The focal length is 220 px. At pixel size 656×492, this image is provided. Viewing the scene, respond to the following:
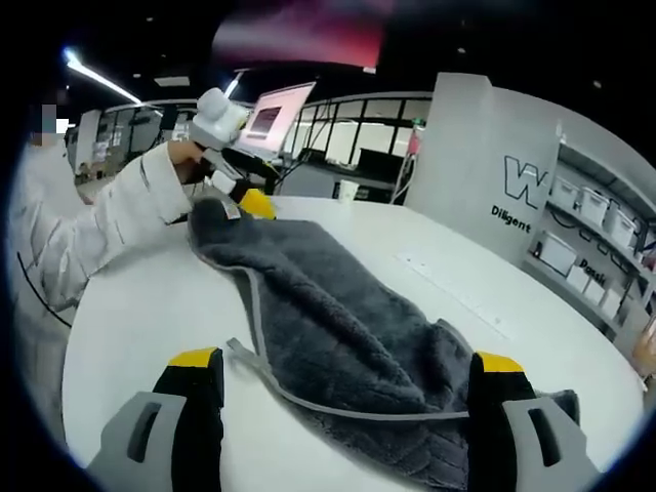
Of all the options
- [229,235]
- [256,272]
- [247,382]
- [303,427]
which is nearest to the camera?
[303,427]

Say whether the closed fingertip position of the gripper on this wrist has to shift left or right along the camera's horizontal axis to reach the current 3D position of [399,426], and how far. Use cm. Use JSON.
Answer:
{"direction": "right", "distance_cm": 2.9}

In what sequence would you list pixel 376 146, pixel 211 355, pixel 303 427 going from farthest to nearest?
pixel 376 146 > pixel 303 427 > pixel 211 355

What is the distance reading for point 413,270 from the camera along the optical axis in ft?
1.355

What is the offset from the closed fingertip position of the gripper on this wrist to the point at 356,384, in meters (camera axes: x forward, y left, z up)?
(0.020, -0.002, -0.046)

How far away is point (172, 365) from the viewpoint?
0.225 ft

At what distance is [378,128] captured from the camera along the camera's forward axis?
369.3cm

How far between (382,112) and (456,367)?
4.532m

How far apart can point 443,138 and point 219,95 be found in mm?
2831

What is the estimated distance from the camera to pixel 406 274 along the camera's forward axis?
391 mm

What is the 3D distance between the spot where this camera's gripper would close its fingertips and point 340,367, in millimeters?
56

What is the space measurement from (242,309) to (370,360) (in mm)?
144

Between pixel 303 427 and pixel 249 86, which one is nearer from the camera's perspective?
pixel 303 427

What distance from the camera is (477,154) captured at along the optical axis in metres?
2.023

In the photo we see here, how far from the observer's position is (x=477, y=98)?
5.776ft

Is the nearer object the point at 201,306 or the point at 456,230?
the point at 201,306

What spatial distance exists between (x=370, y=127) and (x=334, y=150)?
1.135 meters

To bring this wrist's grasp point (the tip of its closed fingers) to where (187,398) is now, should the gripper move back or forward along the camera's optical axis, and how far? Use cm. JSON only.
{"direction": "back", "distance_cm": 7.3}

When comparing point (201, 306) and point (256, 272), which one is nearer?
point (201, 306)

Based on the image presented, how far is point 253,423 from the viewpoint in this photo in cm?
11.2

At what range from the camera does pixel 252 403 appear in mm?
127

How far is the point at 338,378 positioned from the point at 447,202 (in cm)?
275.4

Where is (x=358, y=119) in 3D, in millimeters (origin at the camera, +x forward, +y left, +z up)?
(4053, -414, 2945)

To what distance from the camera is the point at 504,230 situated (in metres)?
1.923

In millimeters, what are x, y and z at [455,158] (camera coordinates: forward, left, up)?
(2223, -1441, 1197)

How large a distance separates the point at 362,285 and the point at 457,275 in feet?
0.894

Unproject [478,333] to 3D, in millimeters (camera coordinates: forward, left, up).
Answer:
(264, -210, -119)
